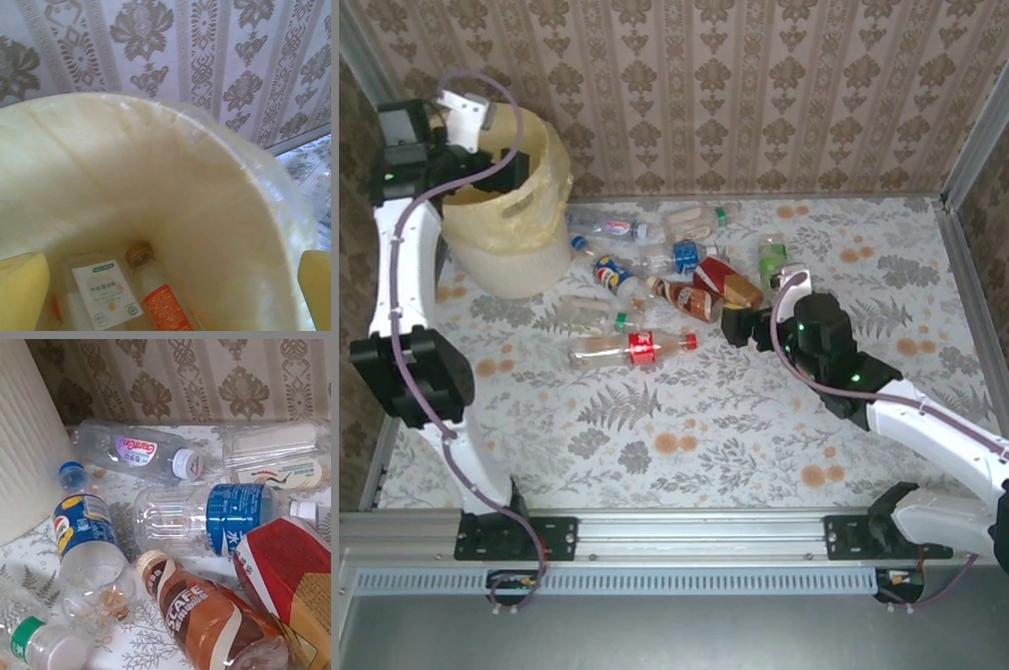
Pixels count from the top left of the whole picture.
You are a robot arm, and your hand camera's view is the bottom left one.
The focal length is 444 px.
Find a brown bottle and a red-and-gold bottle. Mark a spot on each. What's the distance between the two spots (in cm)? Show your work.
Brown bottle: pixel (212, 626), depth: about 28.9 cm
Red-and-gold bottle: pixel (325, 615), depth: about 26.9 cm
Difference in the image plane: about 6.9 cm
Depth difference = 28.9 - 26.9 = 2.0 cm
Straight-line distance = sqrt(difference in the image plane^2 + depth difference^2) = sqrt(6.9^2 + 2.0^2) = 7.2 cm
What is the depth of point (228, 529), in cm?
36.3
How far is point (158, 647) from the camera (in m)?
0.363
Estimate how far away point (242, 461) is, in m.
0.416
